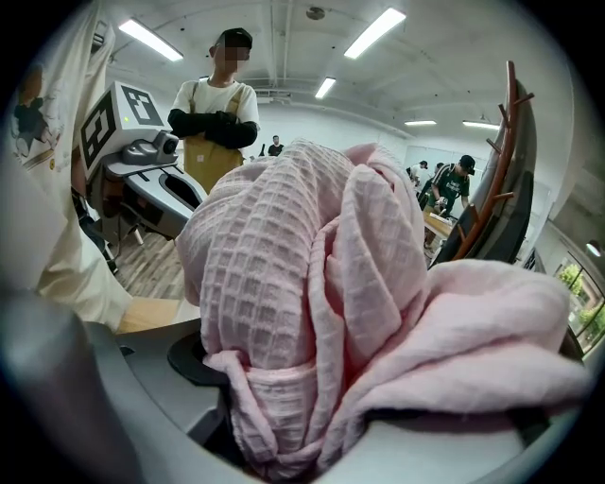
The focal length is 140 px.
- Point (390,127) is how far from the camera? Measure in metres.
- ~3.40 m
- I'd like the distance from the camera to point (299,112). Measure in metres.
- ~3.39 m
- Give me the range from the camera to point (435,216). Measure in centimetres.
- ~123 cm
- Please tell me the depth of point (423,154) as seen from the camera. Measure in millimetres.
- ~3215 mm
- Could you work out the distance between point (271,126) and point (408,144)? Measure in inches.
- ~179 in
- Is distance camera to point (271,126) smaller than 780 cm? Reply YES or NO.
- YES
